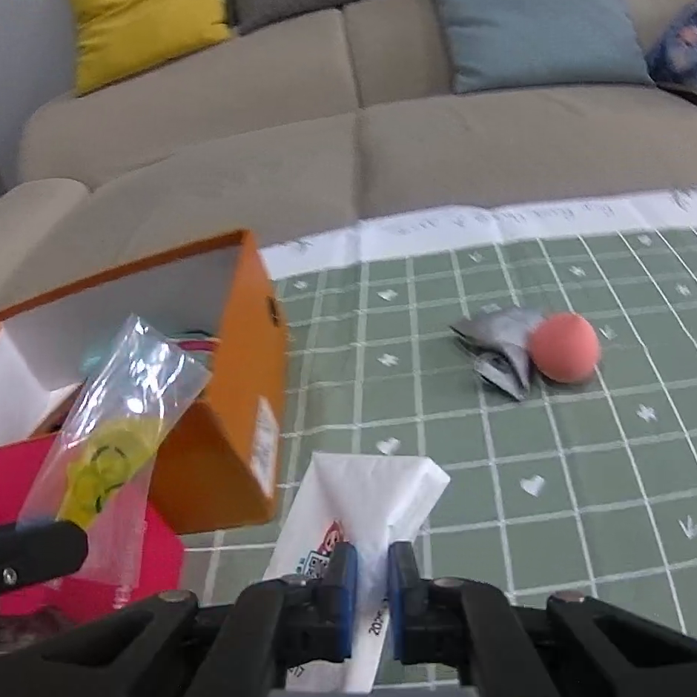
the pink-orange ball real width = 5.0 cm
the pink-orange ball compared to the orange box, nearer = the pink-orange ball
